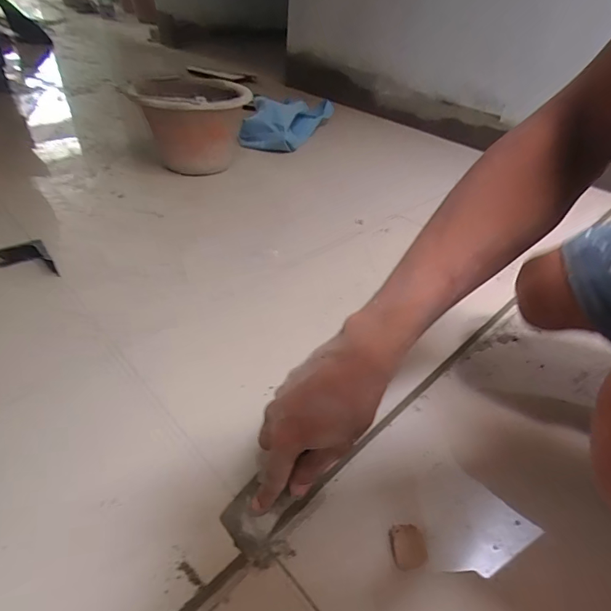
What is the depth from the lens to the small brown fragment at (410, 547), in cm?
37.2
